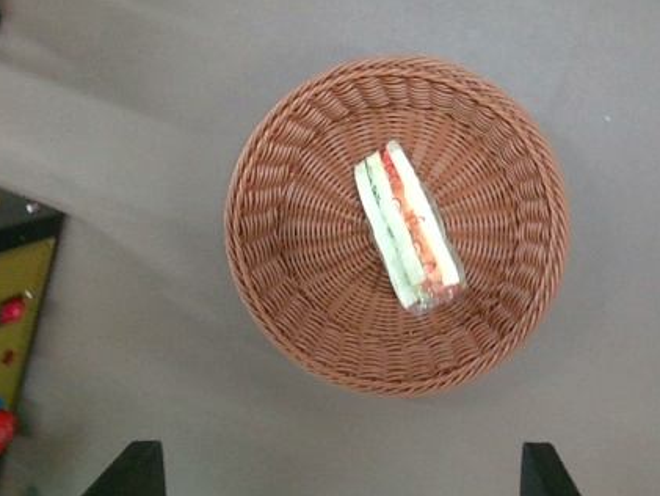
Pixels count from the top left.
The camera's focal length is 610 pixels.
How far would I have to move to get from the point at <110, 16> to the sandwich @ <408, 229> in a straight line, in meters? ~0.336 meters
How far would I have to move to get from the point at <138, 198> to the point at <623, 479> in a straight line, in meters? ~0.554 meters
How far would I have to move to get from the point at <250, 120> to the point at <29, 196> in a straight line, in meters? ~0.228 meters
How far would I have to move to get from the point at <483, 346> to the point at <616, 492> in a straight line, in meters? ~0.230 meters
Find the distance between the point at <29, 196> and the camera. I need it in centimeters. ~61.2 centimeters
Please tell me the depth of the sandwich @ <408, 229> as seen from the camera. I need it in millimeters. ~470 millimeters
